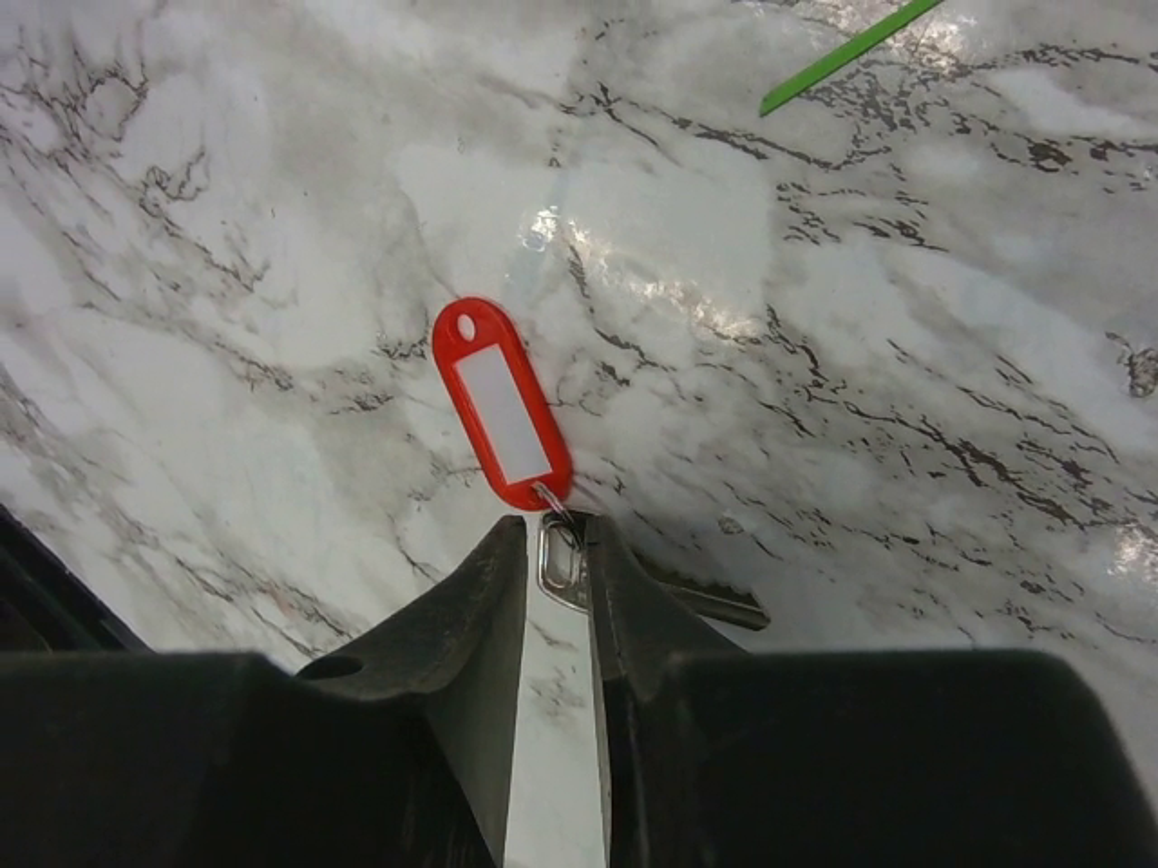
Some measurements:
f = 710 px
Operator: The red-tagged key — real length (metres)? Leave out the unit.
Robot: 0.049
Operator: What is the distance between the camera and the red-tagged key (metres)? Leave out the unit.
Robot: 0.153
